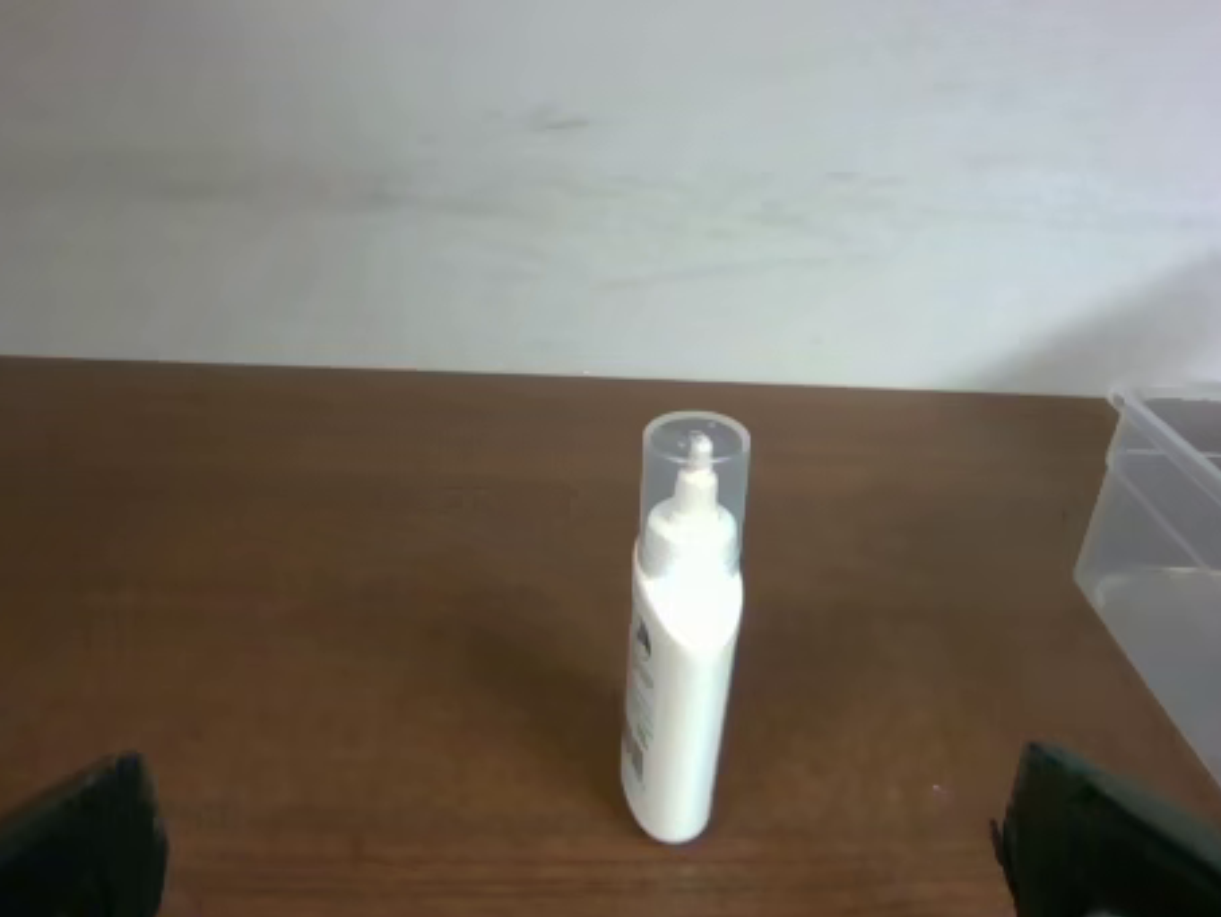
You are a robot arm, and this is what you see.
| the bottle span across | 30 mm. |
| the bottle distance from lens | 245 mm. |
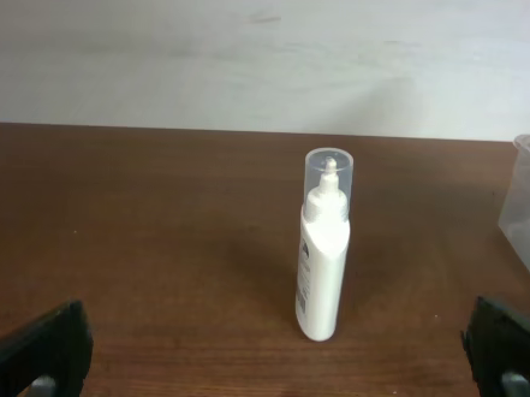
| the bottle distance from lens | 245 mm. |
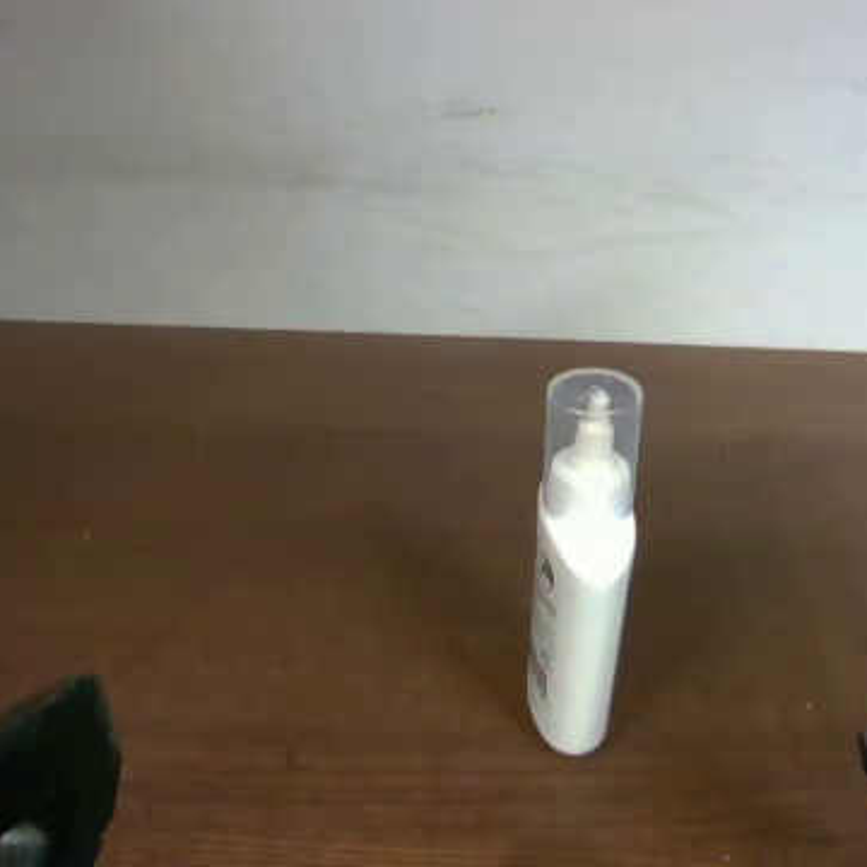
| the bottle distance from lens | 245 mm. |
